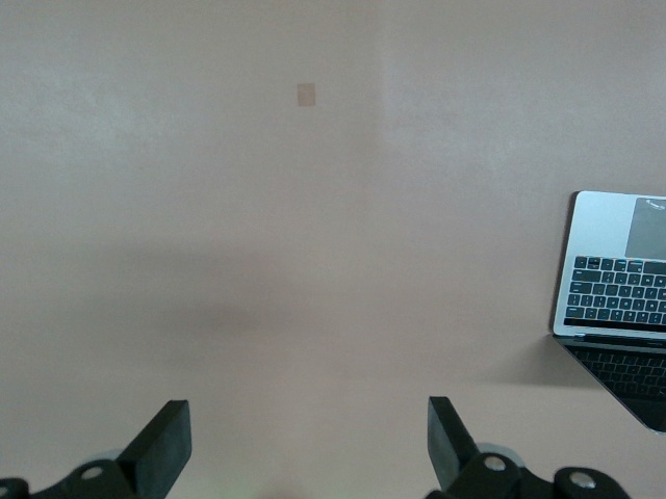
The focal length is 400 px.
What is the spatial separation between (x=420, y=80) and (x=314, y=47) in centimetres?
14.8

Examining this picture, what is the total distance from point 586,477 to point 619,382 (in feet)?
1.605

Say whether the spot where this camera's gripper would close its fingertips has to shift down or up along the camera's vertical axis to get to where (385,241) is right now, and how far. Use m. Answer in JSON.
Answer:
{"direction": "up", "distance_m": 0.080}

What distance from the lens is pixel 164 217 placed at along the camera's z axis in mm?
572

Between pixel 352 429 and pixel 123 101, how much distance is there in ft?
1.908

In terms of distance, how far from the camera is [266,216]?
0.570 m

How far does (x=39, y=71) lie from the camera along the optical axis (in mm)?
540

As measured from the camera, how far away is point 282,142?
552 millimetres

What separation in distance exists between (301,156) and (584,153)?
1.275 ft

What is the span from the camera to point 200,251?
58.0 centimetres

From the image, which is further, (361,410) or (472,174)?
(361,410)

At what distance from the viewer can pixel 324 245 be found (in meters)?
0.576

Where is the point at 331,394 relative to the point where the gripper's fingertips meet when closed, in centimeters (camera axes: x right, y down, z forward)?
(0.3, 15.2, 45.0)

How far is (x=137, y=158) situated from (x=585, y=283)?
65.8 centimetres

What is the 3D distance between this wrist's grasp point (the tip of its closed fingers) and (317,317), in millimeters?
431

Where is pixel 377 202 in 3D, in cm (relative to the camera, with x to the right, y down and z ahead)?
(5.7, -7.3, 56.4)

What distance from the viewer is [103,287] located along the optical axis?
591 millimetres

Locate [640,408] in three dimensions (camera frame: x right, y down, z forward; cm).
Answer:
(32.7, 16.6, 43.0)

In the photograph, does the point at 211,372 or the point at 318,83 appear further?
the point at 211,372

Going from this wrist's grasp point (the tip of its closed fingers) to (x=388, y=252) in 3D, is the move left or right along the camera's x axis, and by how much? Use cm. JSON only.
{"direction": "right", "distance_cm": 8.5}

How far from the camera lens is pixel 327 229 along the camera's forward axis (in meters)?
0.572

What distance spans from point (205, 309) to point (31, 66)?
403 millimetres

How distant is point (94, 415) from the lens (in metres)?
0.626

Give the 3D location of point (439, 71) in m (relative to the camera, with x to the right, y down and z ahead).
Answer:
(0.138, -0.243, 0.533)
